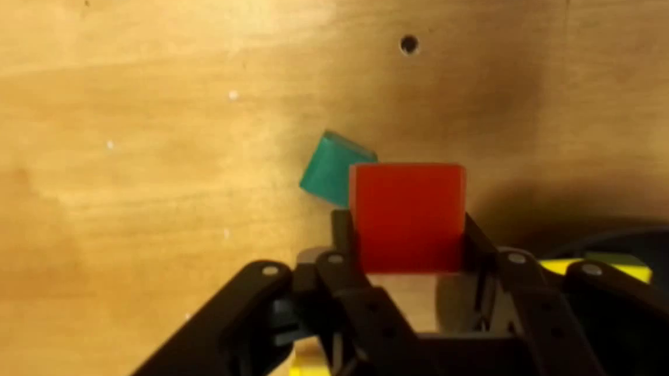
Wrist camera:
**Question:** Can I get the width of the flat-faced red block seen at x=406, y=194, in meters? Tell me briefly.
**Answer:** About 0.039 m.

**Question:** So which is further, the flat-faced red block seen at x=406, y=194 or the green block seen at x=325, y=181? Answer in a sentence.
**Answer:** That's the green block.

